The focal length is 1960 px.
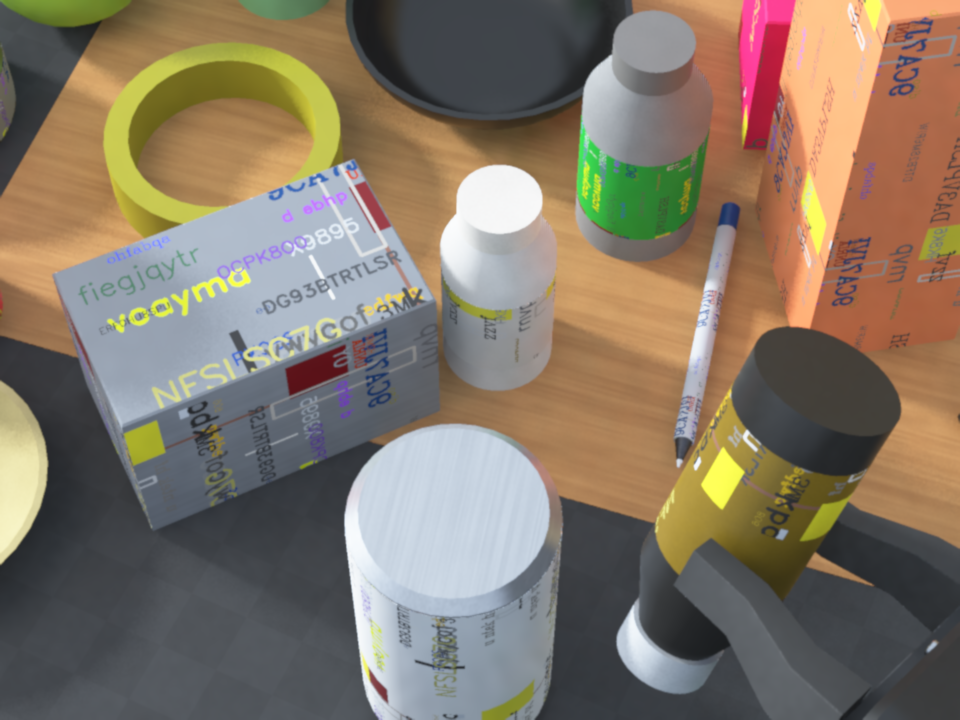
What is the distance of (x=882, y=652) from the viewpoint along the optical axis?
699mm

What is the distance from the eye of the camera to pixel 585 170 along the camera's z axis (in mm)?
764

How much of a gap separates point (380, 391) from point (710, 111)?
0.163 m

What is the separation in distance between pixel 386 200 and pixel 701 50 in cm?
15.7

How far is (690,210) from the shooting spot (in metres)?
0.778

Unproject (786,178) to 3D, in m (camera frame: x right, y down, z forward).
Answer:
(0.117, -0.069, 0.747)

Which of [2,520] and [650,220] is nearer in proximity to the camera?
[2,520]

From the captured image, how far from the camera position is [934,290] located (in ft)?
2.416

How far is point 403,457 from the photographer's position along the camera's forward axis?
602 millimetres

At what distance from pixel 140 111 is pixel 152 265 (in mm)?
133

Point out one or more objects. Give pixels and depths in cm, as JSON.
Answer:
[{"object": "can", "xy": [455, 575], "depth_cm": 58.0}]

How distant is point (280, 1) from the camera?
2.779 feet

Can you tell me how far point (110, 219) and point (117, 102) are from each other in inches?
1.90

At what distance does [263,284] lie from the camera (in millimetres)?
691

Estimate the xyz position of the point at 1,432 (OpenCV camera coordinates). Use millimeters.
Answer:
(-179, 27, 734)

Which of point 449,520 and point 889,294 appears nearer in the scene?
point 449,520

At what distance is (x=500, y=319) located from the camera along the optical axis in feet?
2.347

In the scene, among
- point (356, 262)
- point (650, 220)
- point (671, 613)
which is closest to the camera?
point (671, 613)
